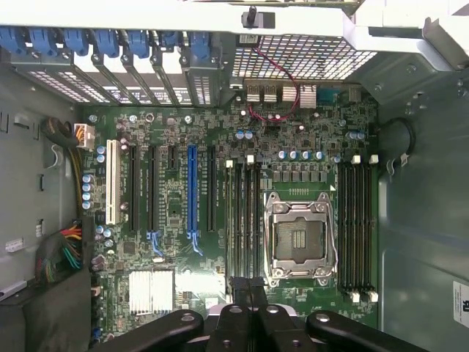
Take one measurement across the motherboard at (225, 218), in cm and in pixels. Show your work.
Real size ≈ 30.9 cm
Edge pixels: (96, 223), (377, 213)
Apparent size = sqrt((377 - 96)^2 + (223 - 213)^2) = 281 px
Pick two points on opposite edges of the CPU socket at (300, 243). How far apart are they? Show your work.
Real size ≈ 8.4 cm
Edge pixels: (299, 201), (301, 278)
Apparent size = sqrt((301 - 299)^2 + (278 - 201)^2) = 77 px
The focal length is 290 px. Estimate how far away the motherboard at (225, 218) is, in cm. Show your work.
Distance from the camera = focal length * real size / apparent size = 290 * 30.9 / 281 = 31.9 cm
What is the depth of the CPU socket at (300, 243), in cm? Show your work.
Distance from the camera = focal length * real size / apparent size = 290 * 8.4 / 77 = 31.6 cm
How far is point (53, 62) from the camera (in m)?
0.20
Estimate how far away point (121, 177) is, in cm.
30.8
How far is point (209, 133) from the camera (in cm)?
31.6
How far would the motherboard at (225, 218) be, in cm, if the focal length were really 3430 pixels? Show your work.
Distance from the camera = focal length * real size / apparent size = 3430 * 30.9 / 281 = 377.2 cm
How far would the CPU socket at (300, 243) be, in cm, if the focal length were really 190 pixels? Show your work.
Distance from the camera = focal length * real size / apparent size = 190 * 8.4 / 77 = 20.7 cm
